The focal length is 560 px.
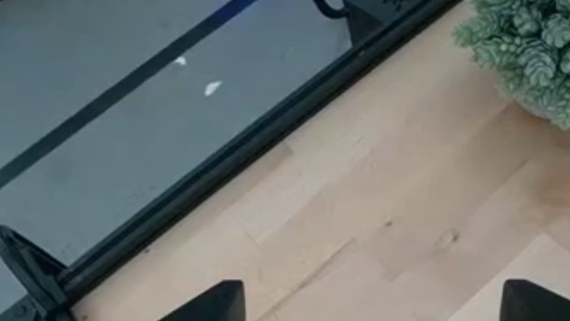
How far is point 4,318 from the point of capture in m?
0.438

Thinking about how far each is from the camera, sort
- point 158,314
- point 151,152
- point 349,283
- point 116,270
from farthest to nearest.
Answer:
point 151,152 → point 116,270 → point 158,314 → point 349,283

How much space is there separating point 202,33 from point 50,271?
1500mm

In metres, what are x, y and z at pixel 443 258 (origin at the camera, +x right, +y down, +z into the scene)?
(0.116, 0.072, 0.398)

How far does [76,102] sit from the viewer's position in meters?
1.848

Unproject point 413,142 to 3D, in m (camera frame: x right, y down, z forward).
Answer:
(0.106, -0.014, 0.457)

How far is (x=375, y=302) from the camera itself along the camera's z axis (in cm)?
39.3

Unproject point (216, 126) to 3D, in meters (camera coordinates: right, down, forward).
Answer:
(-0.192, -0.093, 1.643)

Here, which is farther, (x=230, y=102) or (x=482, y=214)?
(x=230, y=102)

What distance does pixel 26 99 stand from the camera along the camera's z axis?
6.299 feet

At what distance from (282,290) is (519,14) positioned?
0.828 feet

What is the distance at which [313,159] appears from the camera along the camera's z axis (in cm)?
47.3

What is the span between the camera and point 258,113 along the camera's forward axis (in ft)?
5.356

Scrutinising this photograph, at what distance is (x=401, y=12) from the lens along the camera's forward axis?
1.684 feet

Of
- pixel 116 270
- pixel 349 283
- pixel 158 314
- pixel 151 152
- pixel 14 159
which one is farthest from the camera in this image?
pixel 14 159

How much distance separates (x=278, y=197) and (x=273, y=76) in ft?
4.141

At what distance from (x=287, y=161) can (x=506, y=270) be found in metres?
0.198

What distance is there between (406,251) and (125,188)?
1.310m

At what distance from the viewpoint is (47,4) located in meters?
2.174

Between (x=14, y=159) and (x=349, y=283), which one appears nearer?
(x=349, y=283)

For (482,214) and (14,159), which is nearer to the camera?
(482,214)

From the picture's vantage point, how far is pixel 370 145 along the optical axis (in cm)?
46.6

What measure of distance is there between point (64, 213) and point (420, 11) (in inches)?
53.42
